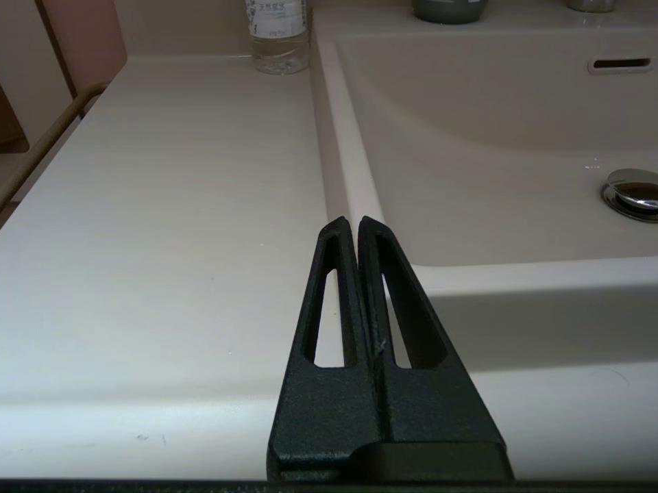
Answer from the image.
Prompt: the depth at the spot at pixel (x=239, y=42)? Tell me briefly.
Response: Around 53.5 cm.

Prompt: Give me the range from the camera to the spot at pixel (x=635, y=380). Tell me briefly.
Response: 19.3 cm or so.

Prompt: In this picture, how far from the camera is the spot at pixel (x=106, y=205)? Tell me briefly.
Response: 31.8 cm.

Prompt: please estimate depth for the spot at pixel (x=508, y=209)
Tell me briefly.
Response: Maybe 40.6 cm.

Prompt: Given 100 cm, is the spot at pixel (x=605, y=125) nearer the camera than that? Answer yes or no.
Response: Yes

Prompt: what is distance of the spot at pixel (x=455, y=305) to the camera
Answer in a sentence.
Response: It's 16.1 cm away.

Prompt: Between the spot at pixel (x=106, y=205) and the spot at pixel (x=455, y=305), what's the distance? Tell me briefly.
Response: 26.6 cm

